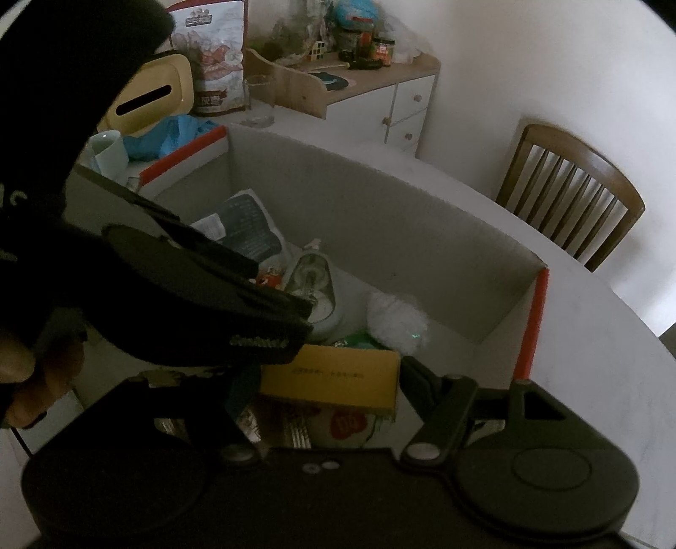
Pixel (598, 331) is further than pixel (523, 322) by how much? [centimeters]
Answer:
Around 11.3 cm
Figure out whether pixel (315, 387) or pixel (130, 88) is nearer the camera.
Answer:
Pixel (315, 387)
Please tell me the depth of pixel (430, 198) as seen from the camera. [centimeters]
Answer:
Around 18.8 cm
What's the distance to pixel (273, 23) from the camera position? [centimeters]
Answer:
Around 51.7 cm
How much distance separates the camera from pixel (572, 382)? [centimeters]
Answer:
Around 22.9 cm
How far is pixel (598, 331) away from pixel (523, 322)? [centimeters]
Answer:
Around 23.3 cm
